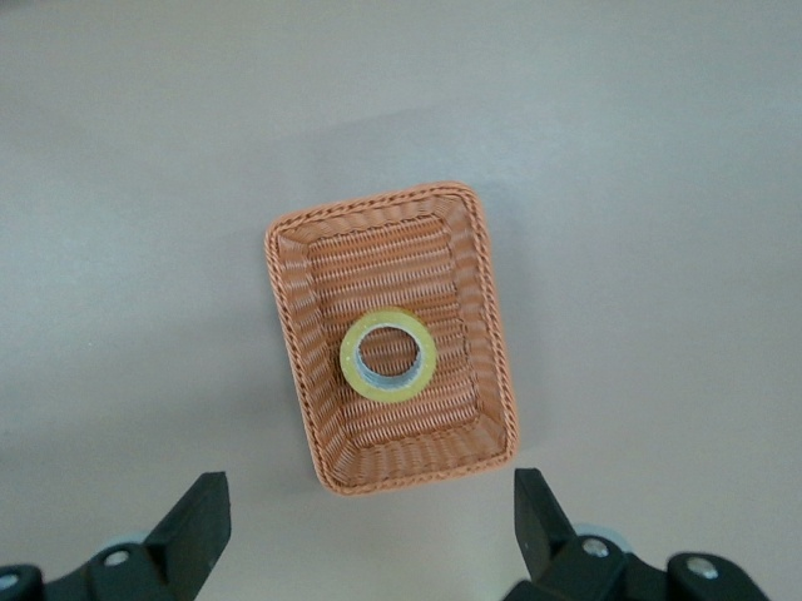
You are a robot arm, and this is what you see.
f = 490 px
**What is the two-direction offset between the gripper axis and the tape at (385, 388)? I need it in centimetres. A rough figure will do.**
left: 1 cm / down: 9 cm

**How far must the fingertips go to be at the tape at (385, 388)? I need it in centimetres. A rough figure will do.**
42 cm

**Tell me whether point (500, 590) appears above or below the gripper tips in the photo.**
below

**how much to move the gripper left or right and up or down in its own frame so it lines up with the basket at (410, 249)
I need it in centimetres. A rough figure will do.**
right: 2 cm / up: 7 cm

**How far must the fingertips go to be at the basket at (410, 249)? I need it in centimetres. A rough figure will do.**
44 cm

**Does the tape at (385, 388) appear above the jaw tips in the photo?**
yes

